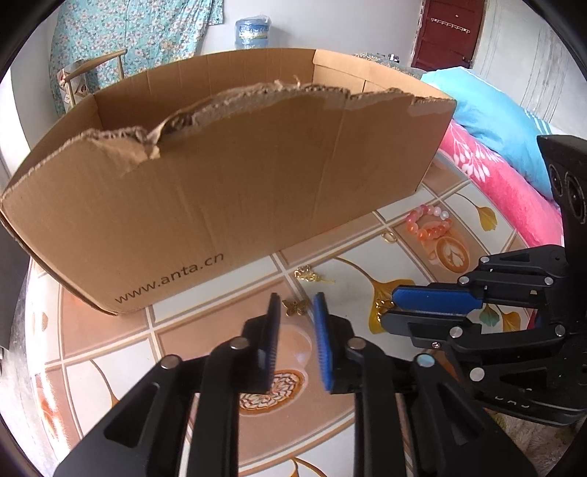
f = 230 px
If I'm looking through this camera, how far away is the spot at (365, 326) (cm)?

Close to 12.9 centimeters.

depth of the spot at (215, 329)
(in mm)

That's 121 millimeters.

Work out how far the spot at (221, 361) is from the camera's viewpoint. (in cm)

Its depth is about 6.4 centimeters.

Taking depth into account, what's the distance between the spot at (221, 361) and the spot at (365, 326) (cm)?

I'd say 9.5 centimeters.

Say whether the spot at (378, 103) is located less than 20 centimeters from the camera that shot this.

yes

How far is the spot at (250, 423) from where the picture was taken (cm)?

I'd estimate 9.1 centimeters.

